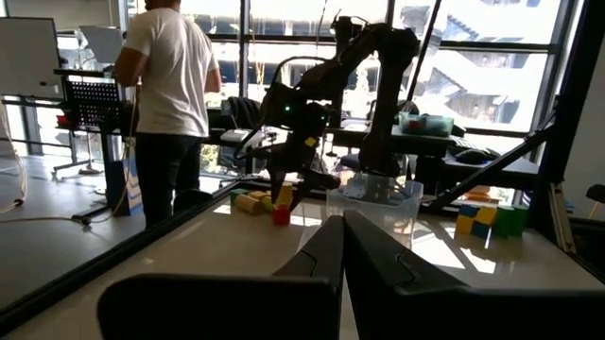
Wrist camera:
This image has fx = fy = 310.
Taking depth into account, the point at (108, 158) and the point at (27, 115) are 2.00 m apart.
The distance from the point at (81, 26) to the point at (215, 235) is 3.81 m.
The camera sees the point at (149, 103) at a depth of 1.43 m.
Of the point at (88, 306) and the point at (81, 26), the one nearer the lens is the point at (88, 306).
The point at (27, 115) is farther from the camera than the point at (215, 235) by 3.12 m.
